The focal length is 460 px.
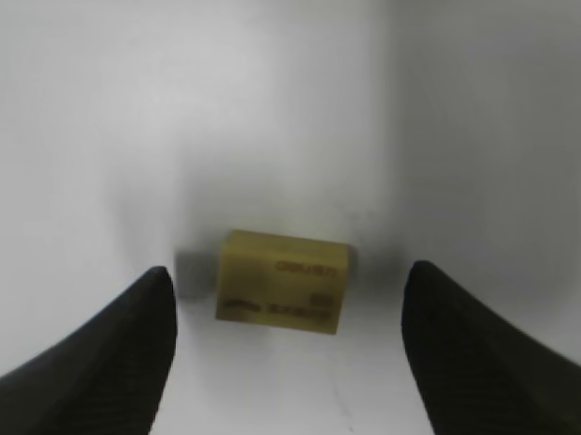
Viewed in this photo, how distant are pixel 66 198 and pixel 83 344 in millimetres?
45

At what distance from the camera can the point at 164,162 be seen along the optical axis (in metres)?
0.110

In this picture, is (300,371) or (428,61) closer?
(428,61)

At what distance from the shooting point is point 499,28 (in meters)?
0.096

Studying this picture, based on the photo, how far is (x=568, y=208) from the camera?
0.110 metres

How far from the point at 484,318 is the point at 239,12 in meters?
0.080

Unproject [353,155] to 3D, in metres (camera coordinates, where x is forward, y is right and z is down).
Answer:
(0.108, 0.015, -0.015)

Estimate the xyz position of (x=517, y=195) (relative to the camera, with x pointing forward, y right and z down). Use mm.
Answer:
(109, 54, -5)

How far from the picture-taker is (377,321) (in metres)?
0.124

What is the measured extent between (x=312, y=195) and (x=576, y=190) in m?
0.062

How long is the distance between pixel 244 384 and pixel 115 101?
0.275 feet

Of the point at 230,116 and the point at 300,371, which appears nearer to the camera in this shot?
the point at 230,116

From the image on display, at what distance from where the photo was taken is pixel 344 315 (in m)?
0.124

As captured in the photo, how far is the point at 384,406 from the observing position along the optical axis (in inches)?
5.31

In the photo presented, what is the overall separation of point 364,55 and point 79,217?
0.079 metres

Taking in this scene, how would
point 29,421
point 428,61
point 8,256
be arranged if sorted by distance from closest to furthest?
point 29,421, point 428,61, point 8,256

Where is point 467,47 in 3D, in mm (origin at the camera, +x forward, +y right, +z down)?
(98, 38, -36)

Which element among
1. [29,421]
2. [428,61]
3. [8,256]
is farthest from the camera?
[8,256]

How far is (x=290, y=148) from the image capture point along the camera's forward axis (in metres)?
0.108

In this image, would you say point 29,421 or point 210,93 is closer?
point 29,421

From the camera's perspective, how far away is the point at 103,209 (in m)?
0.115

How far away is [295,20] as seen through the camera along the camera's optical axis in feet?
0.320

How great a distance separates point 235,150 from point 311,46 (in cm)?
2.9
